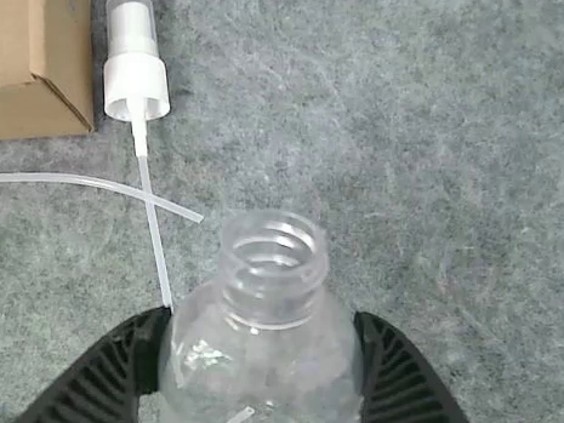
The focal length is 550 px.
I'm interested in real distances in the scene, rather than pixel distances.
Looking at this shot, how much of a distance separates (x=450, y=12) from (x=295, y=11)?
0.206 feet

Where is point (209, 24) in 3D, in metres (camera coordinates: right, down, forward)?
(-0.030, -0.077, 0.228)

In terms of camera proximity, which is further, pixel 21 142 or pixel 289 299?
pixel 21 142

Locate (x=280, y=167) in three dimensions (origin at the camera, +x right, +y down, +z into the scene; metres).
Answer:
(-0.001, -0.017, 0.218)

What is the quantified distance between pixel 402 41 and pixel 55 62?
0.438 ft

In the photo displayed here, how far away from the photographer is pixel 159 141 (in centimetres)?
21.9

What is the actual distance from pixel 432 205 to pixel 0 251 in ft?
0.554

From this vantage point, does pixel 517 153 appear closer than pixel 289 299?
No

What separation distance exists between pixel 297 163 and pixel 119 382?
0.132 m

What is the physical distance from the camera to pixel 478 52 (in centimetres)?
22.7

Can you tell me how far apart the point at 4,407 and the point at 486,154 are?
20.7 centimetres

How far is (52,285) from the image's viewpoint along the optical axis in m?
0.205

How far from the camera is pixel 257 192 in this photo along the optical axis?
0.709ft

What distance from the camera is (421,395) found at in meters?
0.102

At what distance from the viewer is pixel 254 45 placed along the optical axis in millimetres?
227

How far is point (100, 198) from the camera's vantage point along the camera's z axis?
0.701ft

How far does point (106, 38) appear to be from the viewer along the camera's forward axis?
225mm

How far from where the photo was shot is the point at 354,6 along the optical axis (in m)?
0.230

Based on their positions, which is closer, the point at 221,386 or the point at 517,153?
the point at 221,386

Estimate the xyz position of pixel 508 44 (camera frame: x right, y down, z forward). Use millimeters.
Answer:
(91, -67, 229)

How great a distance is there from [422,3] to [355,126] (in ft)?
0.193
